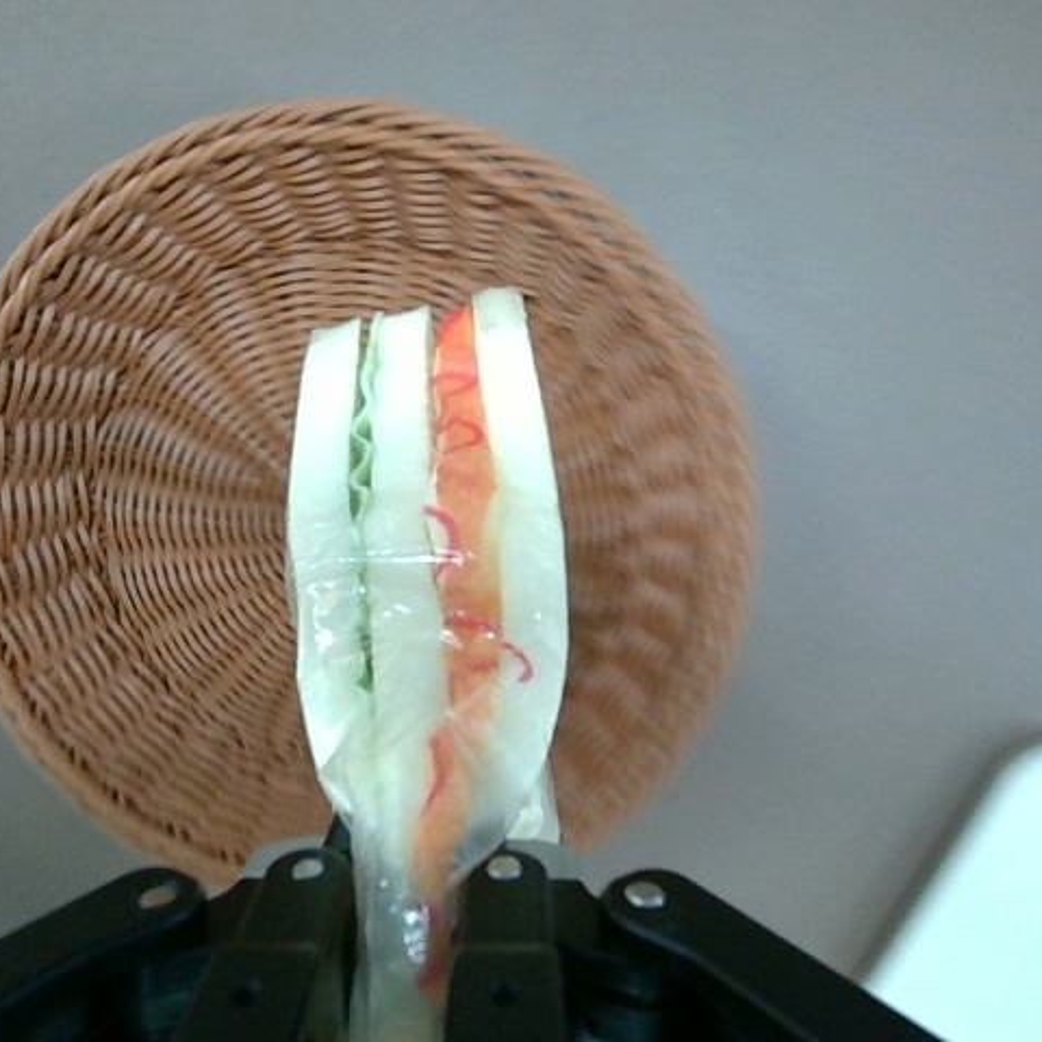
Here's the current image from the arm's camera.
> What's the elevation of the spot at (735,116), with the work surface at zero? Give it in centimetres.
0 cm
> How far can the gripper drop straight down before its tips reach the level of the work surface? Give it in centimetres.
19 cm
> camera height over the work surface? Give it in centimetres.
35 cm
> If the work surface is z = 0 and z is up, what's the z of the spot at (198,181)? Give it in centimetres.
5 cm
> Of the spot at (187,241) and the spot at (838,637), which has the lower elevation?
the spot at (838,637)
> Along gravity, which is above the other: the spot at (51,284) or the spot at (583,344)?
the spot at (51,284)
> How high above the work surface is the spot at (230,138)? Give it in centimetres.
6 cm
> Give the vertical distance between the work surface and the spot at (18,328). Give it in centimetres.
5 cm
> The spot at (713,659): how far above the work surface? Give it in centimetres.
6 cm
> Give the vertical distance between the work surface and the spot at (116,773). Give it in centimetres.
4 cm
